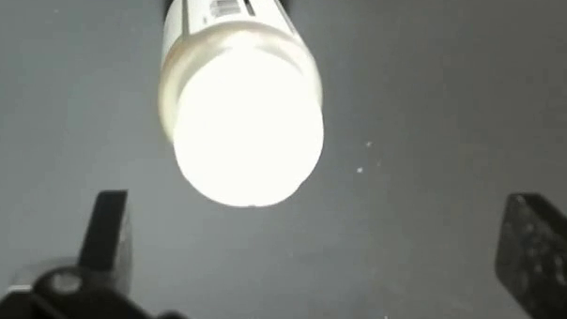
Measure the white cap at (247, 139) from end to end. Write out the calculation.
True size ≈ 4.3 cm
Edge pixels: (247, 48), (247, 205)
Apparent size = 205 - 48 = 157 px
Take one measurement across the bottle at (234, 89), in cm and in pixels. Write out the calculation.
True size ≈ 4.6 cm
Edge pixels: (159, 92), (321, 86)
Apparent size = sqrt((321 - 159)^2 + (92 - 86)^2) = 162 px
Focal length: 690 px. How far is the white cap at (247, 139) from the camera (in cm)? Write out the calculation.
Depth = focal length * true size / apparent size = 690 * 4.3 / 157 = 18.9 cm
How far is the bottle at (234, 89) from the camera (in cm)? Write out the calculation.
Depth = focal length * true size / apparent size = 690 * 4.6 / 162 = 19.6 cm
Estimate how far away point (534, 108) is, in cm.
29.9
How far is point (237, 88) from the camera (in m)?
0.180
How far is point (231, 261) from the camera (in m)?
0.330
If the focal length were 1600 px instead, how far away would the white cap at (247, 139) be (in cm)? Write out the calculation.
Depth = focal length * true size / apparent size = 1600 * 4.3 / 157 = 43.8 cm
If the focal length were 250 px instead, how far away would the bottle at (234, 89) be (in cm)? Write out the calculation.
Depth = focal length * true size / apparent size = 250 * 4.6 / 162 = 7.1 cm
